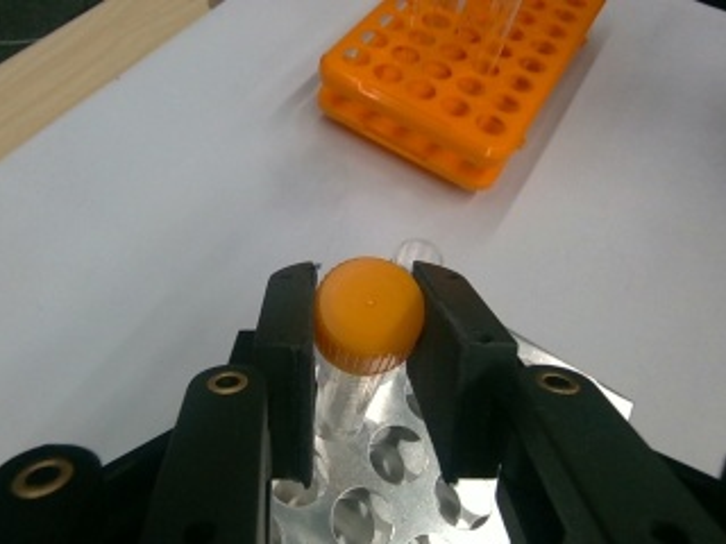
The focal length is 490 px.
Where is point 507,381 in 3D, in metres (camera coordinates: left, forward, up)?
(-0.021, 0.075, -0.016)

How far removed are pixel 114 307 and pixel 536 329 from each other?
22.5 centimetres

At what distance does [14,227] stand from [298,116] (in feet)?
0.607

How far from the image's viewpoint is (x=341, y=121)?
0.316 meters

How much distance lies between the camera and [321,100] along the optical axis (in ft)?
1.030

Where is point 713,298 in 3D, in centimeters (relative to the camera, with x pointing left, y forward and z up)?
(-20.6, 30.9, -1.5)

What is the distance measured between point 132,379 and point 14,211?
0.126 meters

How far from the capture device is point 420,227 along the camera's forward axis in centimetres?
30.0

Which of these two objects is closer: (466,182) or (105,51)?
(466,182)

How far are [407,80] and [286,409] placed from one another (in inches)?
10.09

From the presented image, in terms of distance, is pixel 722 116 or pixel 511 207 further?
pixel 722 116

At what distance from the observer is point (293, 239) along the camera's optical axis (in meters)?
0.281

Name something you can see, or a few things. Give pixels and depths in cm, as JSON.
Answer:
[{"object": "tube", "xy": [366, 318], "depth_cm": 8.5}]

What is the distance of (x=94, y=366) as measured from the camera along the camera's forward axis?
0.743 feet

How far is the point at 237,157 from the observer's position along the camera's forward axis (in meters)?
0.304

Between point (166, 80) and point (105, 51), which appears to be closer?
point (166, 80)

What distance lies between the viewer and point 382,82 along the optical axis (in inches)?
11.28

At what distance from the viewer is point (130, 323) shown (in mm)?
240
